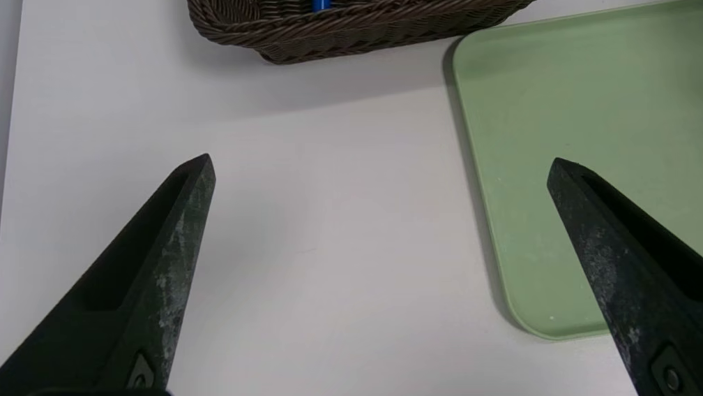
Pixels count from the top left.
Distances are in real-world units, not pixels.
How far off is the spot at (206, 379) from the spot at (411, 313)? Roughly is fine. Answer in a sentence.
Going straight from the spot at (411, 313) to the spot at (206, 379) covers 17 cm.
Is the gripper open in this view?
Yes, it is open.
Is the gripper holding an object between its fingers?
No, it is not.
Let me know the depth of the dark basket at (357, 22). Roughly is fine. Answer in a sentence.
Looking through the camera, the dark basket at (357, 22) is about 32 cm away.
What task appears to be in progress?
The gripper appears to be positioned above a white surface, possibly in preparation for moving an item between the woven basket and the green tray.
